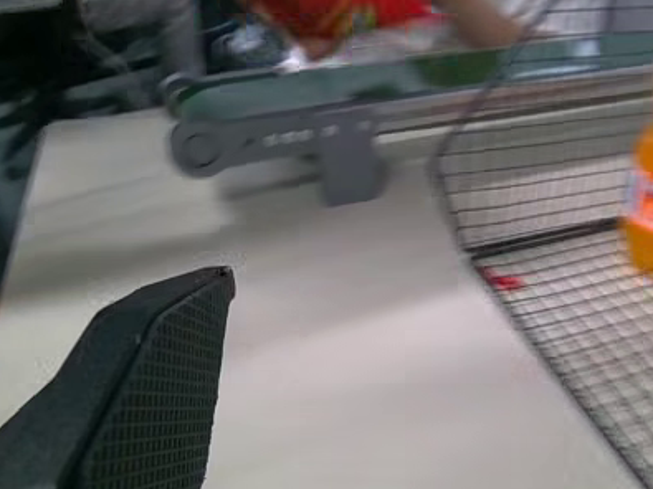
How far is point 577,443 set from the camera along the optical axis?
0.27 metres

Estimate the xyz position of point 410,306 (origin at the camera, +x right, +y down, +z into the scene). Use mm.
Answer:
(48, 35, 367)

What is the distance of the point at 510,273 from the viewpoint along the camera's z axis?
388 millimetres

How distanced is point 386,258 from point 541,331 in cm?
11.3

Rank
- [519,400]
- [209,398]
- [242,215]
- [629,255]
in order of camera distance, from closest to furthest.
1. [209,398]
2. [519,400]
3. [629,255]
4. [242,215]

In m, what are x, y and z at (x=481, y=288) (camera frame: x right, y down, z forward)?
(0.091, 0.026, 0.375)

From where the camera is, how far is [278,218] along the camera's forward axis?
0.47m

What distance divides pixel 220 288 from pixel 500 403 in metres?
0.23

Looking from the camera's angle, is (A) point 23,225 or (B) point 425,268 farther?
(A) point 23,225

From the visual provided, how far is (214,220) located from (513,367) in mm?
251

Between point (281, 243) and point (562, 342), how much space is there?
19.7 cm

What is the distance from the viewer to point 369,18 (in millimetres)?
372

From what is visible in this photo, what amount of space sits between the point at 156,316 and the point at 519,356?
0.907 ft

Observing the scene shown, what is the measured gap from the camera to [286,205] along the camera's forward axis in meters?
0.49

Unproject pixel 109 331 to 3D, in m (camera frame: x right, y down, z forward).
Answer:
(-0.024, 0.010, 0.075)

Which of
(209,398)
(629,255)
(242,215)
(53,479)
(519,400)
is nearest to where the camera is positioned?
(53,479)

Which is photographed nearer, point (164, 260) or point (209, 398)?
point (209, 398)

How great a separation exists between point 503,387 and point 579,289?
0.329 ft

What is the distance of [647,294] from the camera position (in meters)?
0.36

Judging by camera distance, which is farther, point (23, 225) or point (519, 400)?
point (23, 225)

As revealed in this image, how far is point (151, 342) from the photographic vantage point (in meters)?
0.07

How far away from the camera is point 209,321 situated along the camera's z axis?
0.09 metres

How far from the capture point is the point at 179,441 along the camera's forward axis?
0.08 metres
